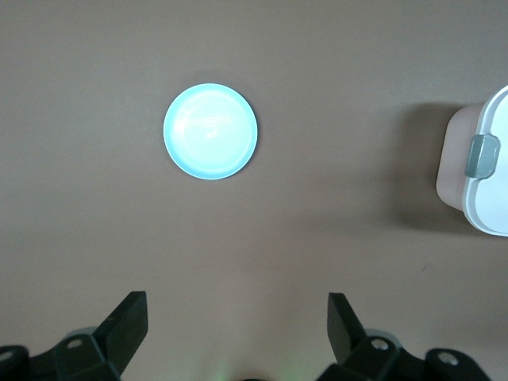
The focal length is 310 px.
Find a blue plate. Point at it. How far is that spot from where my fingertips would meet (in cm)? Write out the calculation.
Where the fingertips would meet: at (237, 310), depth ≈ 16.4 cm
Blue plate: at (210, 126), depth ≈ 61.2 cm
Forward = object depth - fingertip depth = 61.2 - 16.4 = 44.8 cm
Right of the fingertips ≈ -8.1 cm
Down from the fingertips ≈ -19.6 cm
Total distance = √(forward² + right² + down²) = √(44.8² + (-8.1)² + (-19.6)²) = 49.6 cm
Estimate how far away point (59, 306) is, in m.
0.698
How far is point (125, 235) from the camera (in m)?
0.664
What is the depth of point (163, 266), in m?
0.673
